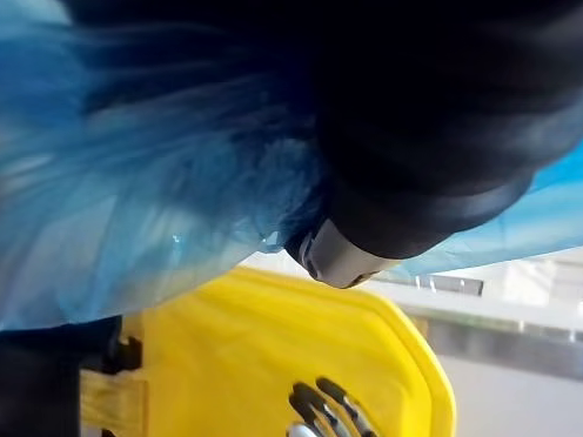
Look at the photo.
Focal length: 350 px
Operator: How far away from the viewer does point <33, 282> sit (inches)? Digits only.
Robot: 3.5
Operator: How far away from the viewer does point <13, 190> sit (inches)? Digits only.
Robot: 3.2
Operator: How far away from the viewer does point <76, 54> sit (inches)? Digits only.
Robot: 2.9
Operator: How far away from the viewer does point <57, 91> sit (inches)? Digits only.
Robot: 3.0
Operator: How far away from the viewer does point <395, 204> sit (inches)? Digits only.
Robot: 2.7
Operator: How far away from the viewer does point <129, 75> sit (inches)? Digits only.
Robot: 3.1
Operator: Compute the depth of point <518, 202> in camera coordinates. (Unit: inches) Digits only.
Robot: 4.3
